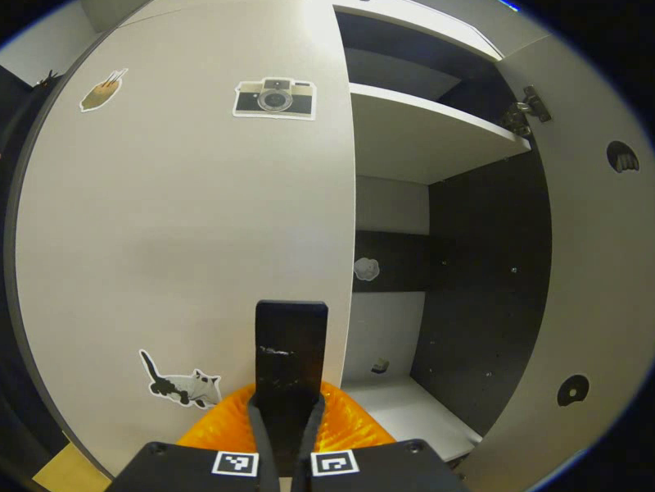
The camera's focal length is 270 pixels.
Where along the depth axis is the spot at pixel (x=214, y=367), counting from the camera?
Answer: 128 mm
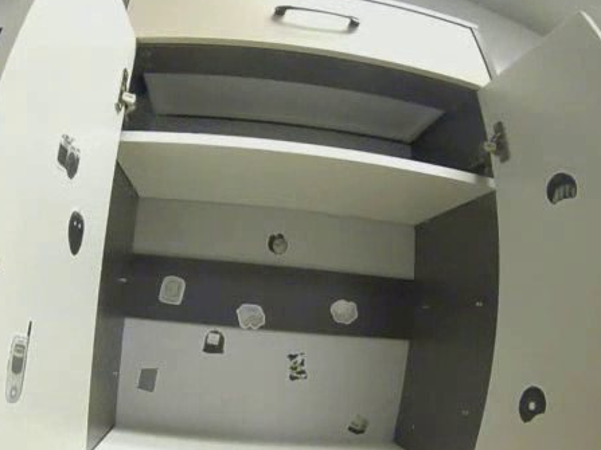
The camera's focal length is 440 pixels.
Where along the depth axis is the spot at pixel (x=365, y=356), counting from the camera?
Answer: 639 mm
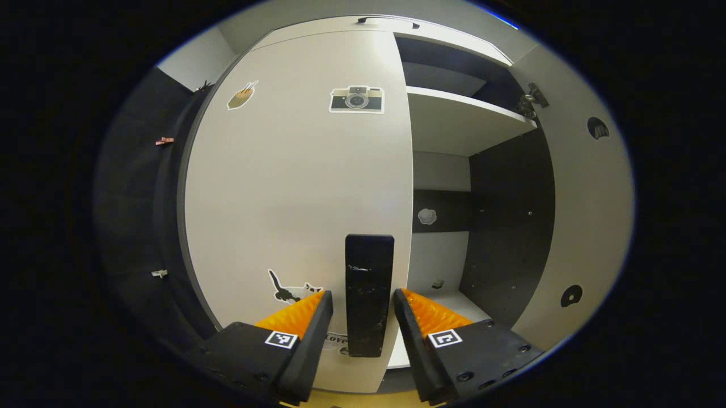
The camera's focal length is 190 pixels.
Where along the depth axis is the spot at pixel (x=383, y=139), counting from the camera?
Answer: 143 mm
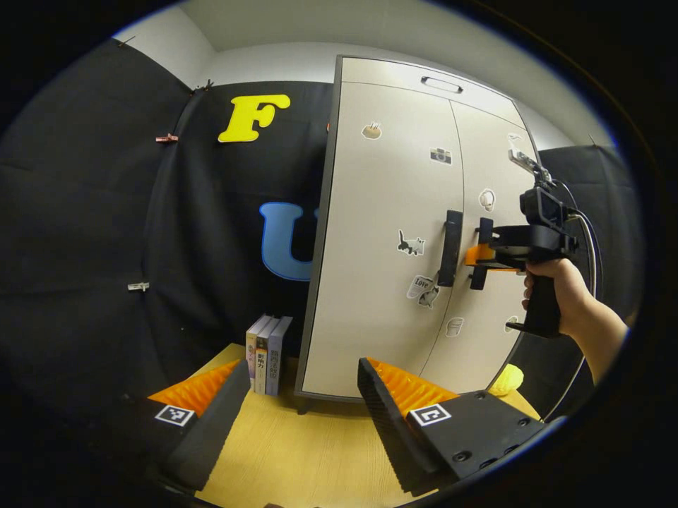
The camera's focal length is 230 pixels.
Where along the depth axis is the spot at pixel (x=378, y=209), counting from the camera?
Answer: 396 mm
